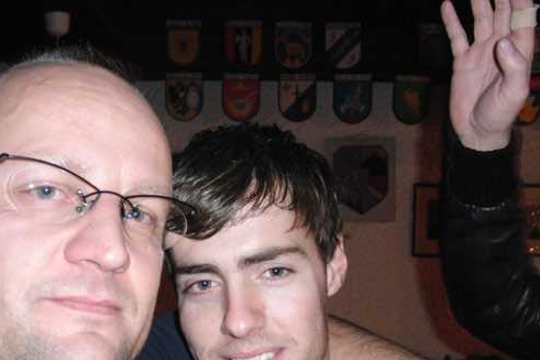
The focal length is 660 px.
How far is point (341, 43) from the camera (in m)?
3.320
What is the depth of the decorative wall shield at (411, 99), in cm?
327.0
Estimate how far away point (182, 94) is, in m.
3.290
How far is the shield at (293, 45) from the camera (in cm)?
333.0
